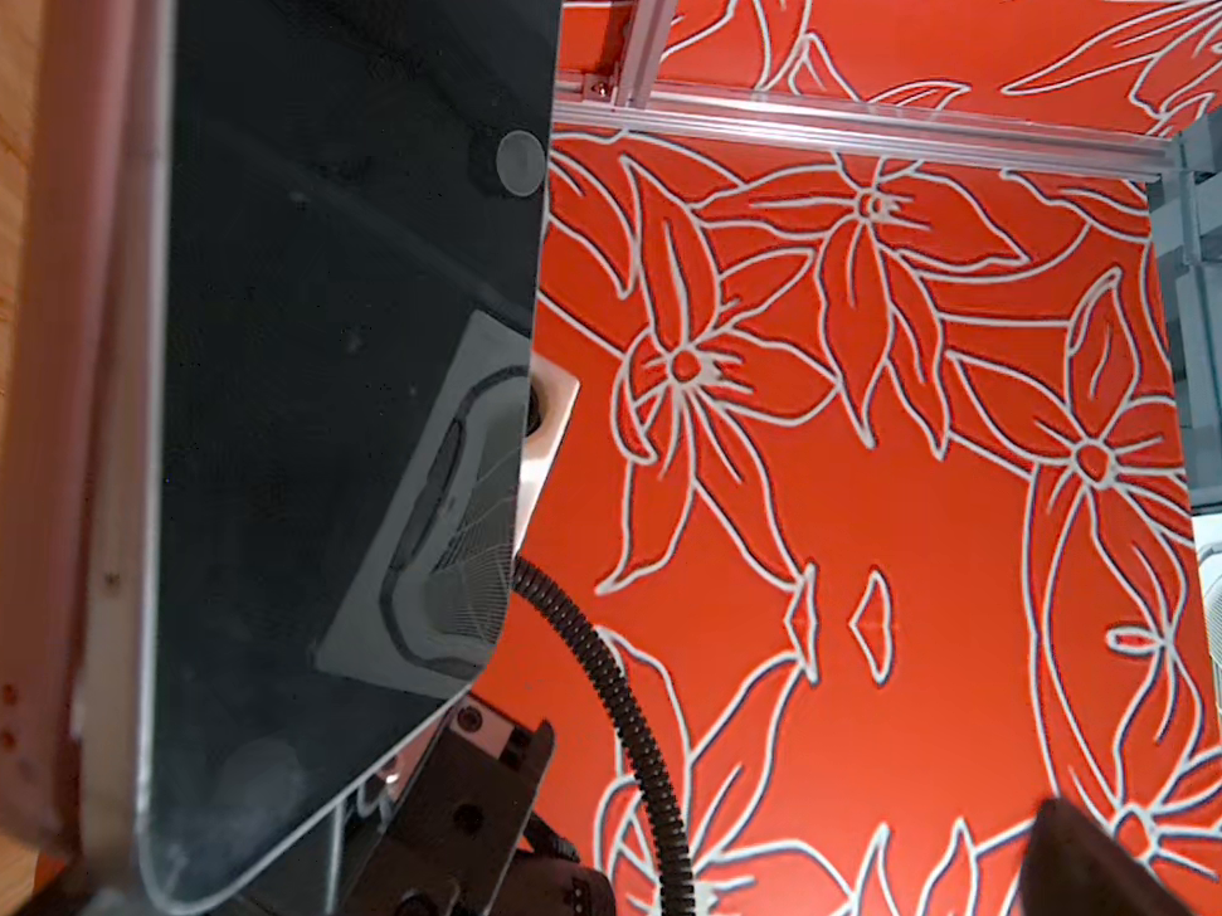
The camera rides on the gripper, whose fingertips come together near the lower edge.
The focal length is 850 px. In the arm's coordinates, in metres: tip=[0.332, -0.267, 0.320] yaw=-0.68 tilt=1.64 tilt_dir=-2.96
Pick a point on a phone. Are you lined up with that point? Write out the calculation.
Phone: at (325, 295)
Spot straight below the gripper: (300, 860)
Offset right in the picture ~ 0.020 m
Offset up in the picture ~ -0.053 m (measured parallel to the ground, though from here the point appears above the landing spot)
Picture right, in the arm's axes = (cos(yaw), sin(yaw)) = (cos(-0.68), sin(-0.68)) = (0.778, -0.629)
Picture up, in the arm's axes = (-sin(yaw), cos(yaw)) = (0.629, 0.778)
Move = offset right * picture right + offset up * picture up = 0.020 * (0.778, -0.629) + (-0.053) * (0.629, 0.778) = (-0.018, -0.054) m
Target = tip + move = (0.332, -0.267) + (-0.018, -0.054) = (0.314, -0.321) m
Length of the move = sqrt((-0.018)**2 + (-0.054)**2) = 0.057 m
Lined up (within 0.02 m)? 0.057 >= 0.02, so no
